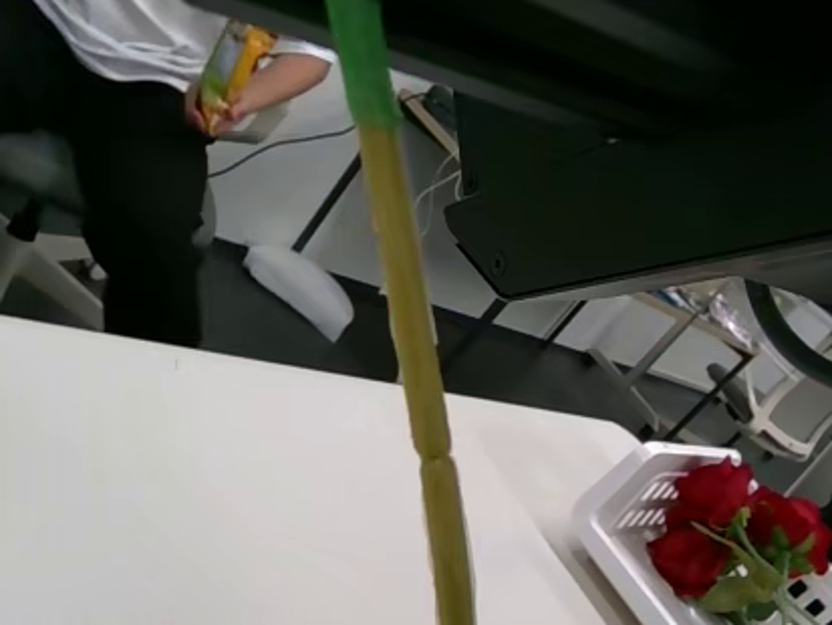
**Question:** Suppose the image is cut down the middle and the two halves trade places. Would the red flower at (685, 561) then sit in the right-hand half?
**Answer:** no

**Question:** Where, right or left, would the rose at (720, 492) be in a left-right mirrored copy of the picture?
**Answer:** left

